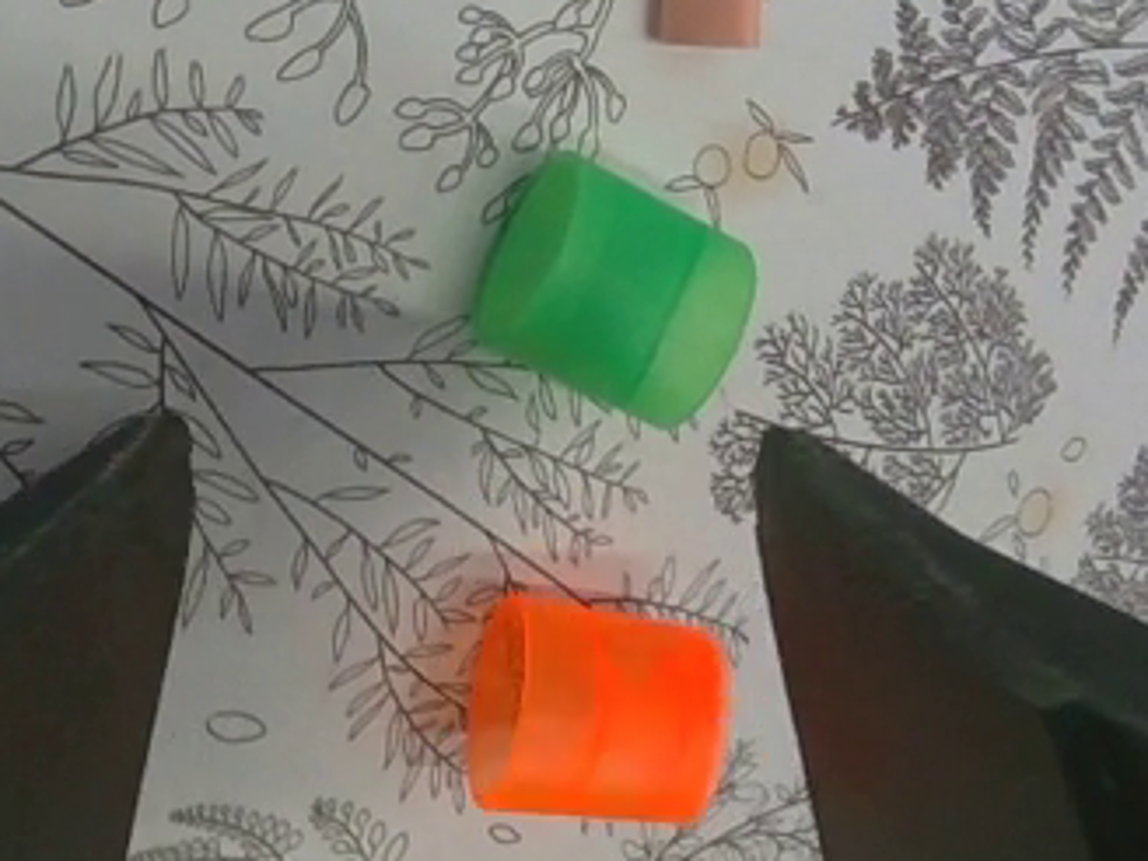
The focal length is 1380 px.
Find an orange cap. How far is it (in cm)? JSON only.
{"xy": [600, 705], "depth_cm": 17.6}
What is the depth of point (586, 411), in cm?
18.5
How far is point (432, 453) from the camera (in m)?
0.17
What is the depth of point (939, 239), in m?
0.21
